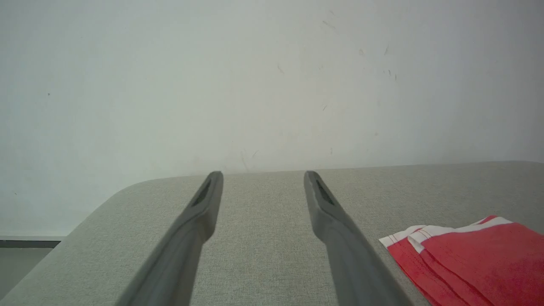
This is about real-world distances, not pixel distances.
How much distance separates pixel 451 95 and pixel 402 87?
147 millimetres

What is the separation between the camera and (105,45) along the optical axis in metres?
0.505

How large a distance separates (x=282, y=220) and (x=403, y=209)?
0.623ft

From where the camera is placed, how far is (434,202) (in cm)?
33.4

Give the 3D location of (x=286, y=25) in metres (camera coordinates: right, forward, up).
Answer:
(0.038, 0.493, 0.288)

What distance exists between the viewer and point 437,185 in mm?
385

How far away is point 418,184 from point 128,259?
0.493 metres

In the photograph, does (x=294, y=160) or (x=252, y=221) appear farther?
(x=294, y=160)

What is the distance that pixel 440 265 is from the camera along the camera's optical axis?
20.3cm

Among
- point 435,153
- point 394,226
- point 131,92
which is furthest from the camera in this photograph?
point 435,153

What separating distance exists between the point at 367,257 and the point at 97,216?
0.490 meters

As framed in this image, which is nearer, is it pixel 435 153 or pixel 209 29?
pixel 209 29

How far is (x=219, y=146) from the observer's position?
61.7cm

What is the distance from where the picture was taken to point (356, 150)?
622 mm

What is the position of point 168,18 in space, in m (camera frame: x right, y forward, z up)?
(-0.240, 0.487, 0.303)

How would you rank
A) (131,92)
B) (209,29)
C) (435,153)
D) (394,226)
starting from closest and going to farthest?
(394,226)
(209,29)
(131,92)
(435,153)

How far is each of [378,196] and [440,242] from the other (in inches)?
5.75

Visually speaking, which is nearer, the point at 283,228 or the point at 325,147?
the point at 283,228

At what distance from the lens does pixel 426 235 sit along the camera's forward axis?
239 mm

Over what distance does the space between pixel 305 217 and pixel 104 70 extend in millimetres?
605

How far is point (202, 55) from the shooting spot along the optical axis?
51.8 cm

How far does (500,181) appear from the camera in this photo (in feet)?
1.285

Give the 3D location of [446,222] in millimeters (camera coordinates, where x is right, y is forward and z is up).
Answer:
(250, 289, -107)
